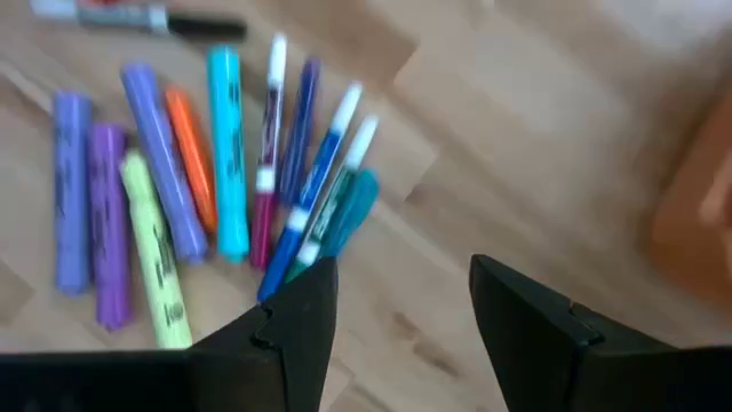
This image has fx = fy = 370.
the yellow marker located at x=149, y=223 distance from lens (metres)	0.21
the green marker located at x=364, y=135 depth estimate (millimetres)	217
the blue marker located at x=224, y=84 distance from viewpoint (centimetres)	21
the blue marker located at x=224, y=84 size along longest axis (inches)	5
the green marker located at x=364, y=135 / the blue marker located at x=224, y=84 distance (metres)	0.08
